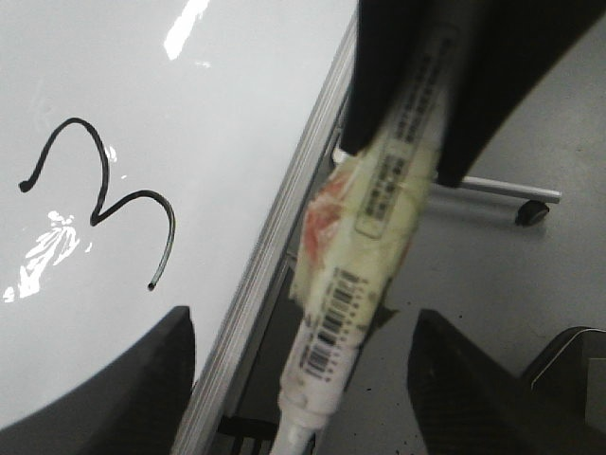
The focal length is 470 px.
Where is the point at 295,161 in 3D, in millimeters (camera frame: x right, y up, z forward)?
(-5, 31, 309)

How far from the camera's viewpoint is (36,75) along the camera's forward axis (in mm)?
225

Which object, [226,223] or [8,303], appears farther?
[226,223]

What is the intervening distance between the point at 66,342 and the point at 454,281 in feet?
3.224

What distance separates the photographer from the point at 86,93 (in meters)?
0.238

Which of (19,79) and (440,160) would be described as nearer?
(440,160)

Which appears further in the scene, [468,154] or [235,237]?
[235,237]

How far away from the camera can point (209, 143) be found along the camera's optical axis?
0.276 metres

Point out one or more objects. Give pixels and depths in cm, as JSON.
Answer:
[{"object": "taped marker", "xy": [364, 228], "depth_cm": 9.6}]

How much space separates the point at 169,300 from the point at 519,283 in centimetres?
97.9

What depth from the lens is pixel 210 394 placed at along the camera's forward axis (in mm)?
257

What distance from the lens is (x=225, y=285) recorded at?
0.896 ft

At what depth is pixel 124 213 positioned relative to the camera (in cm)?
24.4

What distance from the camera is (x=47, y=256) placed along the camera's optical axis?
222 millimetres

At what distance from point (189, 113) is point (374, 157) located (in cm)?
19.9

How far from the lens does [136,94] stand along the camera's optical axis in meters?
0.253

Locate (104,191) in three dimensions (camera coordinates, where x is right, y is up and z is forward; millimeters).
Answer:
(-101, 8, 239)

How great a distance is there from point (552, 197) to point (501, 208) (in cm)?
11.1
